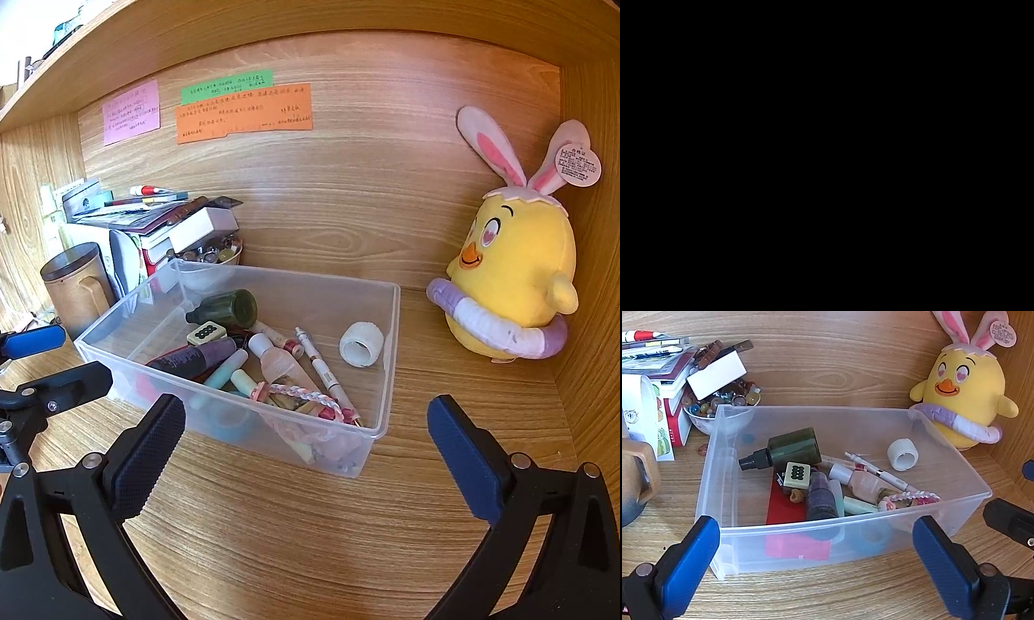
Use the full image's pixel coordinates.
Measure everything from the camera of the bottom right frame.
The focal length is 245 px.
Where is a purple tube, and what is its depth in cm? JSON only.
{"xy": [822, 501], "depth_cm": 19.0}
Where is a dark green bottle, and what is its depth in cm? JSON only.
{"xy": [791, 447], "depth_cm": 26.0}
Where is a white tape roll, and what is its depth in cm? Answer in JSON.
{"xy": [903, 453], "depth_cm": 30.1}
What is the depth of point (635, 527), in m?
0.195
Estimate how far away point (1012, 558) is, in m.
0.208
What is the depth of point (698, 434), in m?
0.333
